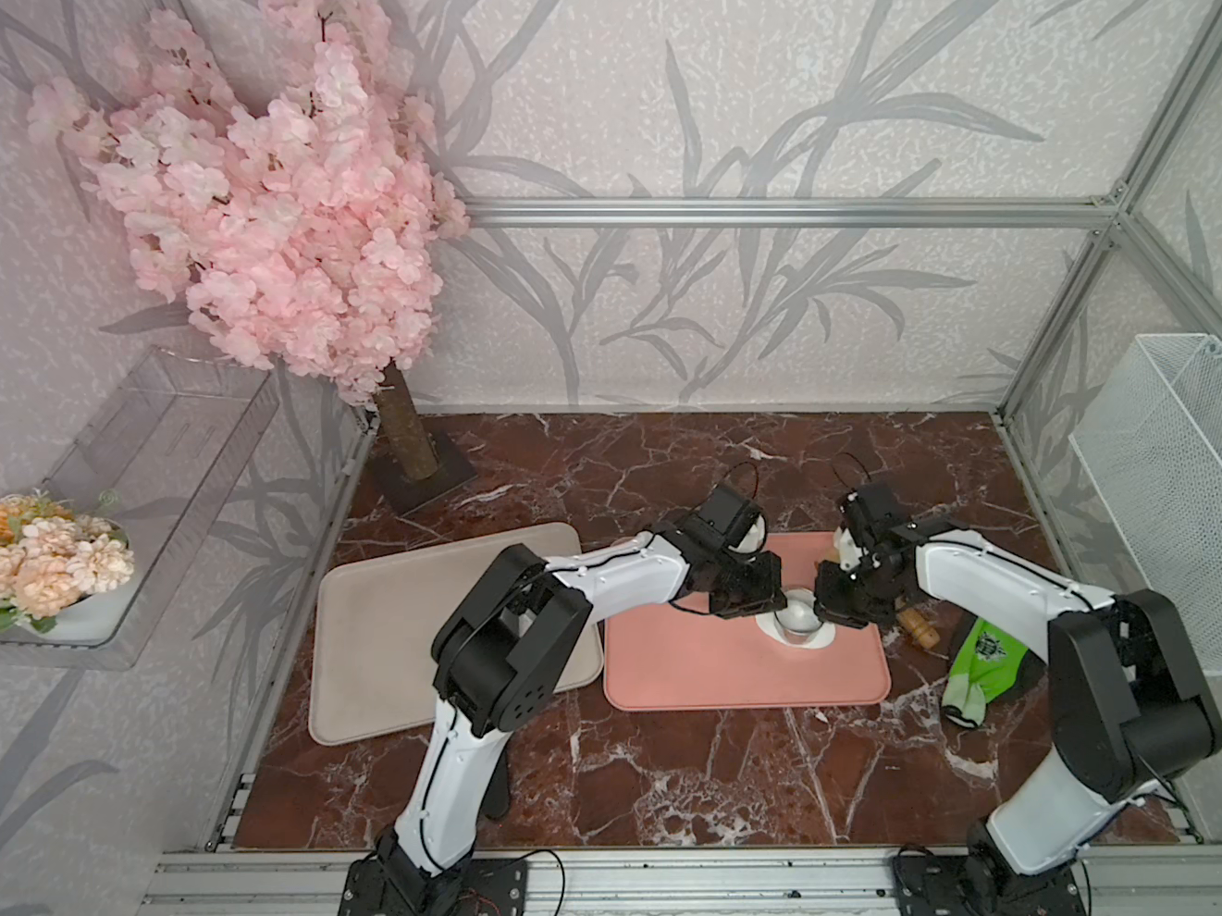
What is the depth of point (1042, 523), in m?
1.107
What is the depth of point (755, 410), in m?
1.243
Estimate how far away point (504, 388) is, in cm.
124.4
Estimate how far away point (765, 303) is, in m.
1.112
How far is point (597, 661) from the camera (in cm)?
91.7
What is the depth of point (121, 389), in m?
0.716
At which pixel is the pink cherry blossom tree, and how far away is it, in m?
(305, 225), 0.700 m
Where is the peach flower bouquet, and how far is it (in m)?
(30, 560), 0.503 m
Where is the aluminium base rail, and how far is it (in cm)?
(191, 897), 76.6 cm
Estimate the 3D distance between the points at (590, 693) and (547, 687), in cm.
35.8
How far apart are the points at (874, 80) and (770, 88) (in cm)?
13.1
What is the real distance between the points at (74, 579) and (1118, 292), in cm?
125.4
